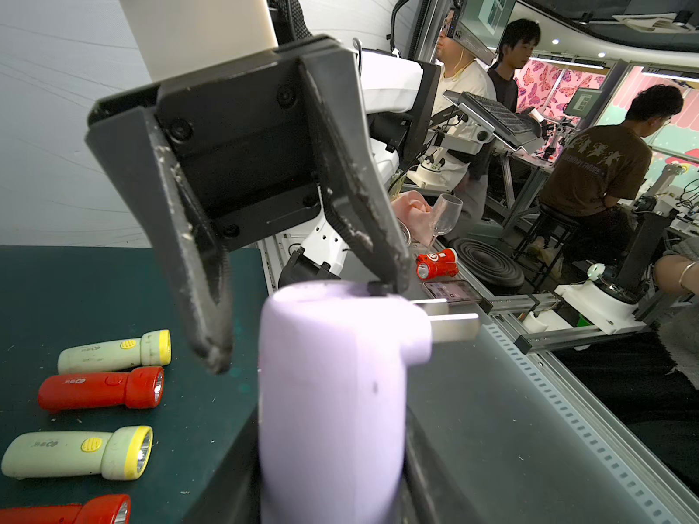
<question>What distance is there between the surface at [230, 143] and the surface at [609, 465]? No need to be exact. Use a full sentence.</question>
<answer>The surface at [230, 143] and the surface at [609, 465] sit about 683 millimeters from each other.</answer>
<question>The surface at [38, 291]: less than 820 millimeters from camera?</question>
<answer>Yes</answer>
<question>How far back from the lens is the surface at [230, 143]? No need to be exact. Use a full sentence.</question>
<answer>Looking through the camera, the surface at [230, 143] is about 109 millimeters away.</answer>
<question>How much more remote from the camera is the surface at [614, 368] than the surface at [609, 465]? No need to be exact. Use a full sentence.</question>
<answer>The distance from the camera to the surface at [614, 368] exceeds that to the surface at [609, 465] by 291 millimeters.</answer>
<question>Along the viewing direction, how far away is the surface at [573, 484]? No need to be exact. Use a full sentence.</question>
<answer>Along the camera's viewing axis, the surface at [573, 484] is 455 millimeters out.</answer>
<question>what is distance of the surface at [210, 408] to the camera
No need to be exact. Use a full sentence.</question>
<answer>The camera is separated from the surface at [210, 408] by 382 millimeters.</answer>
